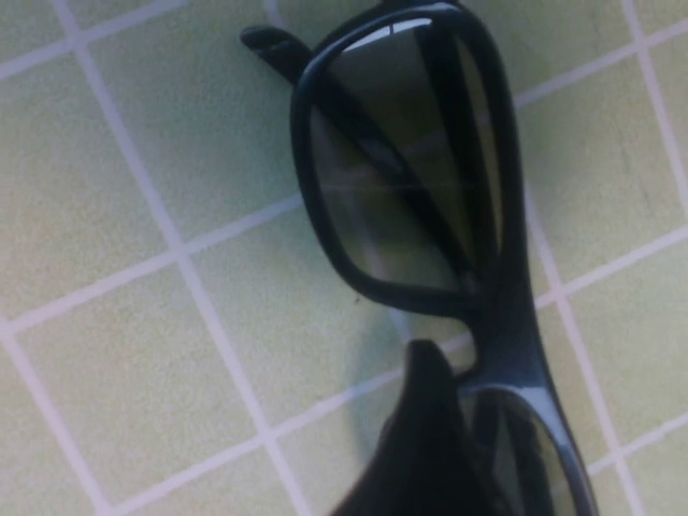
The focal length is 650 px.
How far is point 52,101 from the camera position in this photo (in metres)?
0.136

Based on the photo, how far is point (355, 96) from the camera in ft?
0.481

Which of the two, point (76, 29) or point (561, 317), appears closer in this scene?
point (76, 29)

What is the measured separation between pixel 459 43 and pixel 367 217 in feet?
0.146

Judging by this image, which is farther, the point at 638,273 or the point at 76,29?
the point at 638,273

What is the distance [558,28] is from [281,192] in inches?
3.03

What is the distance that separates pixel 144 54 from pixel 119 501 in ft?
0.327

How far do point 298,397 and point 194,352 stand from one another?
27 millimetres

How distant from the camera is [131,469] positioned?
15.0 cm

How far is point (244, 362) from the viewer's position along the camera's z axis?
0.151m

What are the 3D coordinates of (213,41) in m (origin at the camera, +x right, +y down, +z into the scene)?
(-0.028, -0.050, 0.141)

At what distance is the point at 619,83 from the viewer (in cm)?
16.1

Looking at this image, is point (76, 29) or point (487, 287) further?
point (487, 287)

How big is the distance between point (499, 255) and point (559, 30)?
0.181ft

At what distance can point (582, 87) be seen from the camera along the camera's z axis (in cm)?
15.9

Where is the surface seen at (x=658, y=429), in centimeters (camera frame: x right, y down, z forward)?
(8.4, 4.2, 17.5)

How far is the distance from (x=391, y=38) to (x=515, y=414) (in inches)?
3.74

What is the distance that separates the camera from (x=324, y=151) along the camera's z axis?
0.483ft

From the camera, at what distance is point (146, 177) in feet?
0.466

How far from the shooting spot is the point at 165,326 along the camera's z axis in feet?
0.482

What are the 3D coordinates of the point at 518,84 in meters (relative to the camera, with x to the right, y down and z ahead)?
(0.042, -0.045, 0.156)
